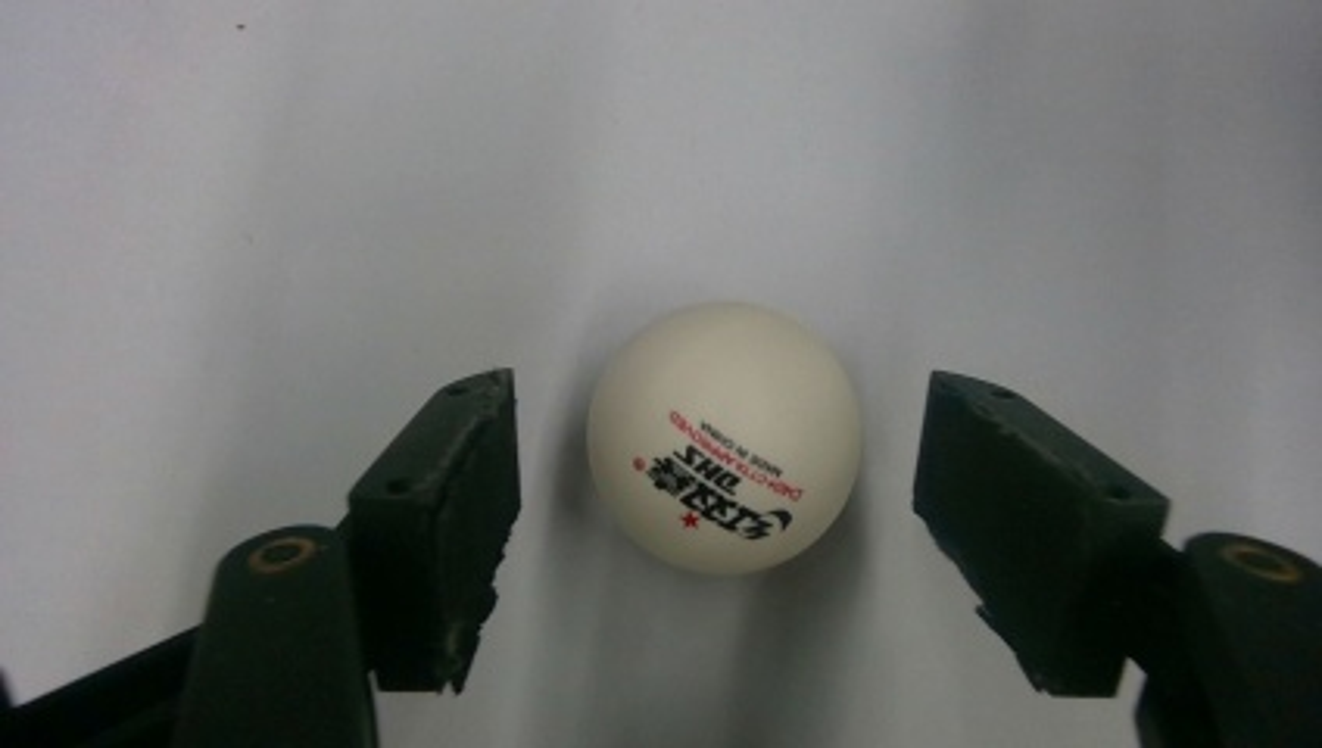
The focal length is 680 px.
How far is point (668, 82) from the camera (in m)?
0.139
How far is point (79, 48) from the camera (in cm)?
14.6
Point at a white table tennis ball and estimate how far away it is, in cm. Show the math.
Location: (721, 416)
Endpoints: (587, 437), (858, 437)
Apparent size = 858 - 587 = 271 px
Physical size: about 3.3 cm
Depth = focal length * physical size / apparent size = 680 * 3.3 / 271 = 8.3 cm
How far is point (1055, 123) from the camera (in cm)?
13.5
